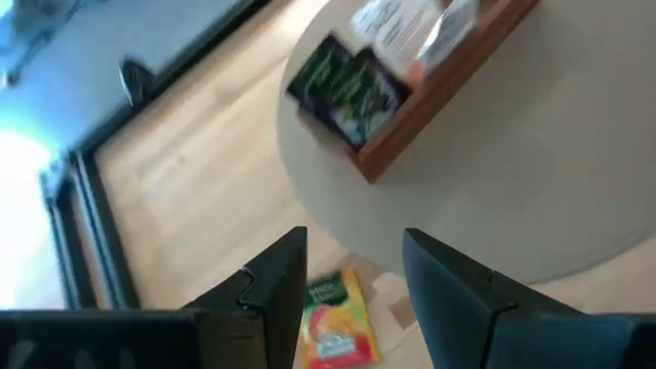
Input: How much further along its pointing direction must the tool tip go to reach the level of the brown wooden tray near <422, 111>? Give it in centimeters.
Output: 19.7 centimeters
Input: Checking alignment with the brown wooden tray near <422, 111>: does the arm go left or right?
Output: right
